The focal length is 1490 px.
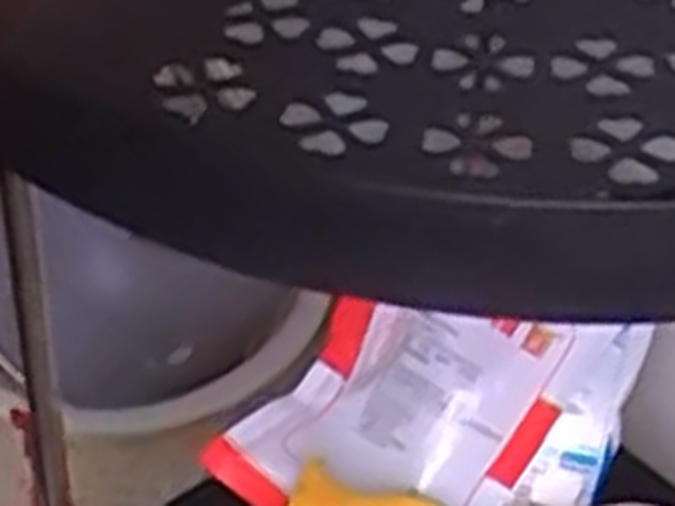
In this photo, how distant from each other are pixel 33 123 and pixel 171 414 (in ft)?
1.976

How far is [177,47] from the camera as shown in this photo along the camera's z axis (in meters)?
0.398

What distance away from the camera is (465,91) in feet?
1.305

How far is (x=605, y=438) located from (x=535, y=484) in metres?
0.037

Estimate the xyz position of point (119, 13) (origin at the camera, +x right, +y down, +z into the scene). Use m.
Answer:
(-0.060, -0.066, 0.406)

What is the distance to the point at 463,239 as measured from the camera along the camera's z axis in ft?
1.225

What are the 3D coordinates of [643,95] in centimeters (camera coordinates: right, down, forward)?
(8.0, -4.1, 39.3)

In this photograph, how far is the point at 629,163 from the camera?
14.65 inches

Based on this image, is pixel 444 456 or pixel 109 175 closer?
pixel 109 175

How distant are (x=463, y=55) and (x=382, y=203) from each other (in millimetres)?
62

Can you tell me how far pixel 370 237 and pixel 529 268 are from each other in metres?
0.040

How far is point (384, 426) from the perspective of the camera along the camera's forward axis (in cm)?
64.6

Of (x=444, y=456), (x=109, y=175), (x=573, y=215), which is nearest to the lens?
(x=573, y=215)

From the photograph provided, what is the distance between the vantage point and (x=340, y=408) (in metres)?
0.658

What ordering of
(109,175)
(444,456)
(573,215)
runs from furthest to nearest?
(444,456) → (109,175) → (573,215)

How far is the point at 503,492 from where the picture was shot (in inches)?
24.97

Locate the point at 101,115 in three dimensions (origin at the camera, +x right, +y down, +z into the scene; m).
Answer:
(-0.063, -0.037, 0.395)

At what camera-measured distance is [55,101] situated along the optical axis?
0.401 meters

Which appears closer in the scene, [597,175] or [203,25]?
[597,175]

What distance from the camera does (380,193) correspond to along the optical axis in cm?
36.7

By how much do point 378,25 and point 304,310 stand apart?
597 mm

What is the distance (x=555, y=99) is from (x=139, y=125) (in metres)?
0.109
